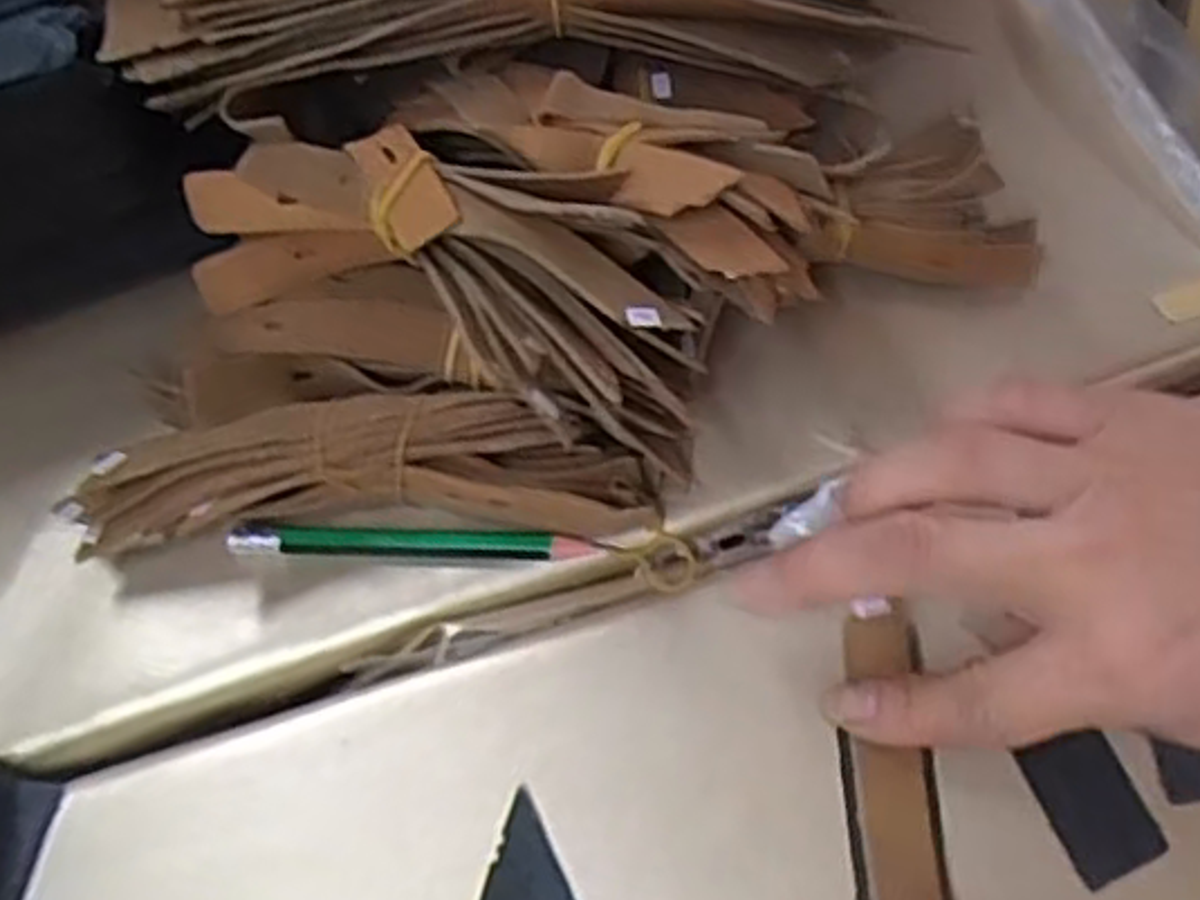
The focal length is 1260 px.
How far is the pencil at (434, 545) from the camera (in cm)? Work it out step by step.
Edges: (226, 540), (593, 549)
True size parallel to the image plane ~ 9.9 cm
Size in pixels = sqrt((593 - 226)**2 + (549 - 540)**2) = 367 px
Distance = focal length * true size / size in pixels = 1260 * 9.9 / 367 = 34.0 cm
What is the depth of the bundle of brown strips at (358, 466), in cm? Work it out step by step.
Edges: (69, 500), (640, 469)
True size parallel to the image plane ~ 15.3 cm
Size in pixels = sqrt((640 - 69)**2 + (500 - 469)**2) = 572 px
Distance = focal length * true size / size in pixels = 1260 * 15.3 / 572 = 33.7 cm
